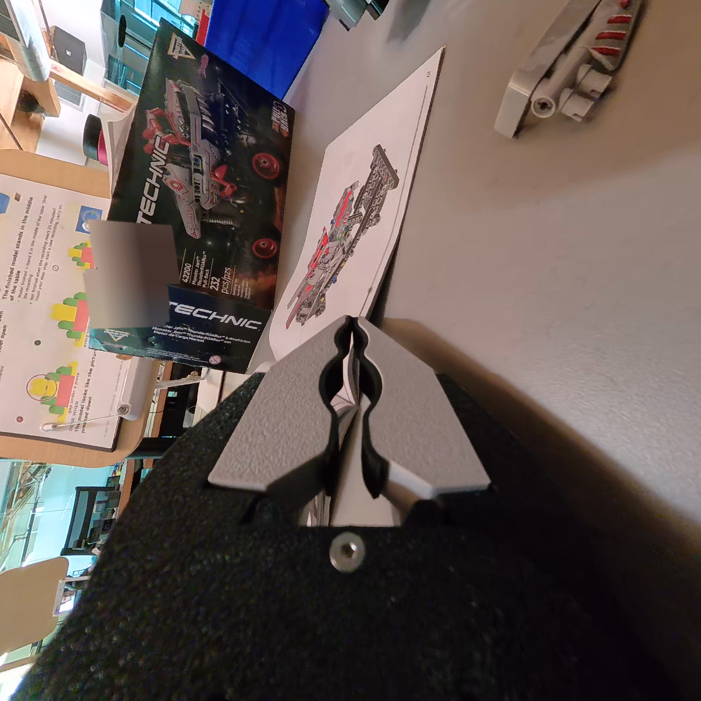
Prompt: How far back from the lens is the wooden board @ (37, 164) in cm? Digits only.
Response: 33.8

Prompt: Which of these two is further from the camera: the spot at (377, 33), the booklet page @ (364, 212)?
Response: spot at (377, 33)

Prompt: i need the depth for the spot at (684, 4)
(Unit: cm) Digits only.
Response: 7.8

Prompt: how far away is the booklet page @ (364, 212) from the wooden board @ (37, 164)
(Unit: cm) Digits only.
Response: 41.7

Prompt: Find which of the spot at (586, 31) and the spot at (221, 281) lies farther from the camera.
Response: spot at (221, 281)

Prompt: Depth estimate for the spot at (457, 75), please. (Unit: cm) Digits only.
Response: 14.3

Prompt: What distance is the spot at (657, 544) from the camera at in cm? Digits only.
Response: 6.6

